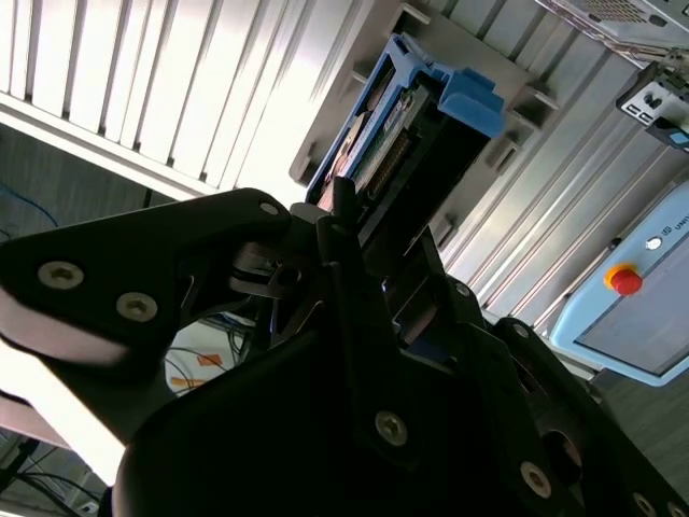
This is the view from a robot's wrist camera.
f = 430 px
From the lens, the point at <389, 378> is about 0.077 m away.
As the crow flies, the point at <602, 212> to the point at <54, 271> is 0.556 m.
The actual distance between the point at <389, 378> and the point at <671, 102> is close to 0.352 m.
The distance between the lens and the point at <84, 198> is 1.437 m.
